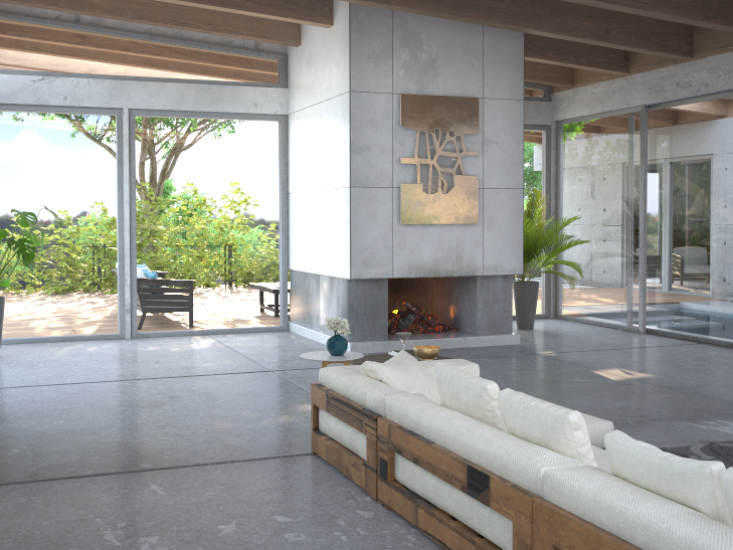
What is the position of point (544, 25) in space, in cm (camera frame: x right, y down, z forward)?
(182, -255, 912)

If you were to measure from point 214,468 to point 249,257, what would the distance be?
6127 mm

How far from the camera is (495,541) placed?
11.1 feet

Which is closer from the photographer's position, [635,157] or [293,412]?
[293,412]

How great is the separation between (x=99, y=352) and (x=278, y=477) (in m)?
5.05

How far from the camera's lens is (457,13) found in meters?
8.73

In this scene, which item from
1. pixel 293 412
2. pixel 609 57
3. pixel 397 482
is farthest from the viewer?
pixel 609 57

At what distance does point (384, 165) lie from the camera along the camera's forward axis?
9195 millimetres

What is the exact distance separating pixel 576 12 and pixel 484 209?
88.4 inches

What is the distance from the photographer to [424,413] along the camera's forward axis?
3.97 metres

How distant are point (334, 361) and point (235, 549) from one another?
179cm

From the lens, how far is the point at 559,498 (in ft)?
9.81

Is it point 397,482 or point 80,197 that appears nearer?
point 397,482

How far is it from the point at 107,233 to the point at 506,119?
4720 mm

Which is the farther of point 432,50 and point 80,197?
point 80,197

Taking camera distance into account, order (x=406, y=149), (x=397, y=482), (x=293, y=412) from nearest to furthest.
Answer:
1. (x=397, y=482)
2. (x=293, y=412)
3. (x=406, y=149)

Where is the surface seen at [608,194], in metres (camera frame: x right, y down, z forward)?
(3.07, -1.02, 11.40)

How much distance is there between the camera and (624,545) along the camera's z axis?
2.65 meters

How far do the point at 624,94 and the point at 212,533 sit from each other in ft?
28.5

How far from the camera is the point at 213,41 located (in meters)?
10.6

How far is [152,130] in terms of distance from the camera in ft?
34.0

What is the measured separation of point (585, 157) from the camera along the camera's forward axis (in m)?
11.8

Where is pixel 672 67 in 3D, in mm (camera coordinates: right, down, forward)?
(3456, -2347, 10167)
